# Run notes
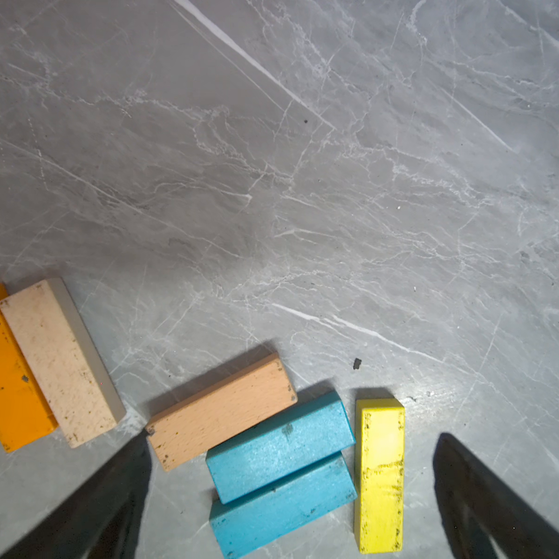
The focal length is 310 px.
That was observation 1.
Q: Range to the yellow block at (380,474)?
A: Approximately 7.9 inches
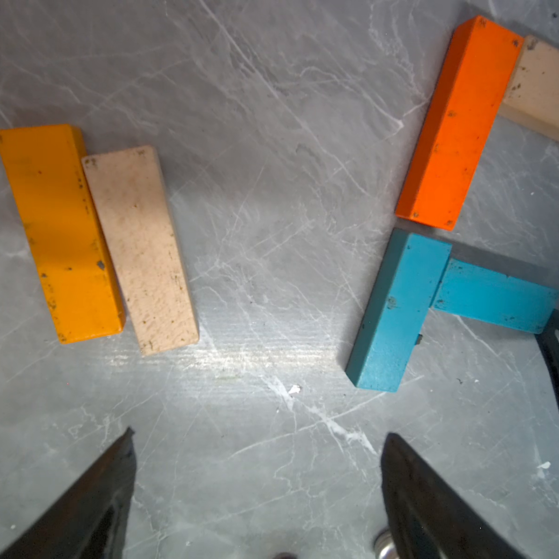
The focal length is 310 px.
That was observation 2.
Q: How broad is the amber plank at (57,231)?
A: Approximately 1.2 inches
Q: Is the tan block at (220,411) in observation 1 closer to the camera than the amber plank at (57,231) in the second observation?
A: Nope
